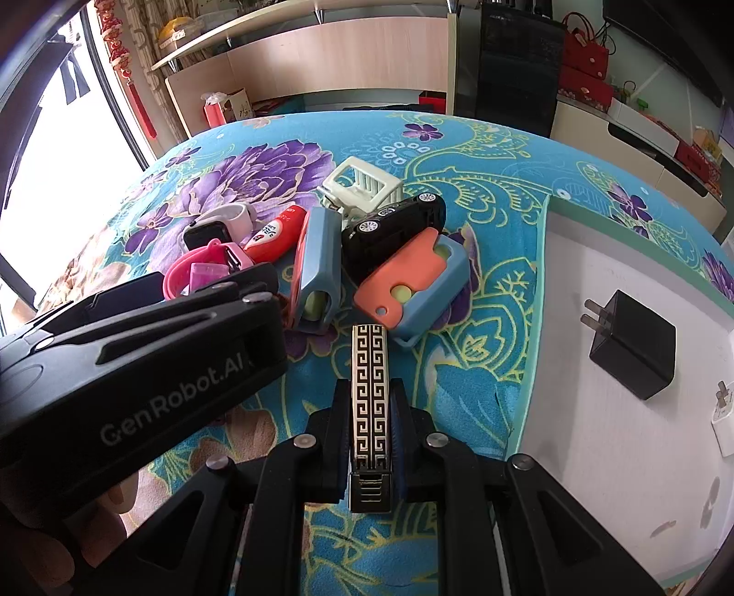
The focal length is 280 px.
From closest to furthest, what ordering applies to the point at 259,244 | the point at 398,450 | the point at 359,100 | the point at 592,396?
the point at 398,450 → the point at 592,396 → the point at 259,244 → the point at 359,100

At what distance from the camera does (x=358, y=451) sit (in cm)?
9.7

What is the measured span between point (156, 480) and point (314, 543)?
9.6 centimetres

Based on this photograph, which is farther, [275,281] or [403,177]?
[403,177]

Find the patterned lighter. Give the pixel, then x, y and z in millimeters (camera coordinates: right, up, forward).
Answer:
(369,394), at (2, -31, 109)

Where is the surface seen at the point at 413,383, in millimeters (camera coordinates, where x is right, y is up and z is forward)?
(23, -32, 130)

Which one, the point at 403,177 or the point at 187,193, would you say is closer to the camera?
the point at 403,177

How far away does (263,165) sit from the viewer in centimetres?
25.6

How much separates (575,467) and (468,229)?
0.162 metres

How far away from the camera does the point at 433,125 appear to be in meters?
0.258

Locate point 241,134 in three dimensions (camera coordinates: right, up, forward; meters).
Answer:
(-0.185, 0.269, 0.324)

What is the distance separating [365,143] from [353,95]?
56.65 inches

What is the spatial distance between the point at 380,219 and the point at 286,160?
17.9cm

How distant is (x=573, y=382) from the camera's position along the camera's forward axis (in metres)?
0.115

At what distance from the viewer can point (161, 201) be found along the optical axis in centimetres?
25.2

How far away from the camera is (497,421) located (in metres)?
0.114

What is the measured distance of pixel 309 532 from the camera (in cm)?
9.5

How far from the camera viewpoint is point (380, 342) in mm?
121
